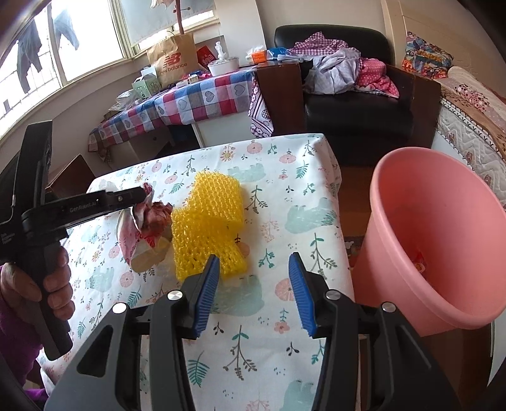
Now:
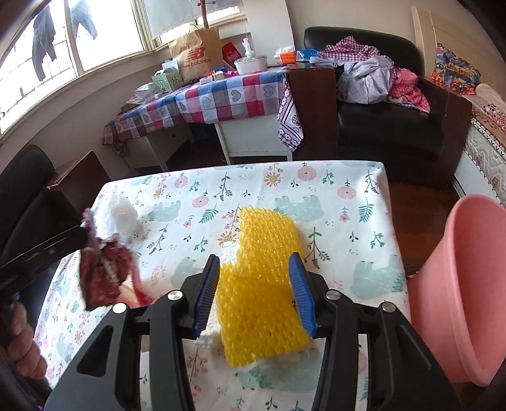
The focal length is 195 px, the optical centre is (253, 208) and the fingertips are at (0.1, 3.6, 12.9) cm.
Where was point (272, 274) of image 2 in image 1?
[213, 210]
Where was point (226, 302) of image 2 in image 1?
[179, 232]
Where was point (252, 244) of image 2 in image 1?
[200, 193]
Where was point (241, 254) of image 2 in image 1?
[191, 198]
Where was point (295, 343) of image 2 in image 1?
[233, 265]
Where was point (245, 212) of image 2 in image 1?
[198, 175]
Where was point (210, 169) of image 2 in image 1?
[179, 155]
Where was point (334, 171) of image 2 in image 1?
[277, 144]
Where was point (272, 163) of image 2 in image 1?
[227, 144]
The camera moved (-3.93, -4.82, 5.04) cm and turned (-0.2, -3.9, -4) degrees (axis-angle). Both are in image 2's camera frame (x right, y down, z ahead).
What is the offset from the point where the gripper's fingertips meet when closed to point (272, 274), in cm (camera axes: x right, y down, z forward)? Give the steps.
In image 1: (213, 210)
Lens distortion: small
Without the rotation = (213, 210) rotated by (0.2, 3.9, 4) degrees = (227, 207)
Shift in y = 207 − 274 = -67 px
Pixels from centre = 207 − 208 = -1 px
Depth = (focal length × move down − pixels from centre × move ahead) / shift = (195 × (-4.82) − (-1) × 5.04) / (-67) = (-939.9 − (-5.04)) / (-67) = -934.86 / (-67) = 14.0 cm
Right of the camera ≈ 1.4 cm
Down from the camera ≈ 4.9 cm
From the fingertips = (right, down, depth) − fingertips = (1.4, 4.9, 14.0) − (0.1, 3.6, 12.9) = (1.3, 1.3, 1.1) cm
Is that point where the fingertips would close? maybe
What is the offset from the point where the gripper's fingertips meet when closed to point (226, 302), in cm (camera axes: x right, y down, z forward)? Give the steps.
In image 1: (179, 232)
Lens distortion: too large to triangulate
Depth by eye ≈ 12.4 cm
Right of the camera ≈ -1.9 cm
Down from the camera ≈ 6.6 cm
From the fingertips = (right, down, depth) − fingertips = (-1.9, 6.6, 12.4) − (0.1, 3.6, 12.9) = (-2.0, 3.0, -0.5) cm
Is that point where the fingertips would close? no
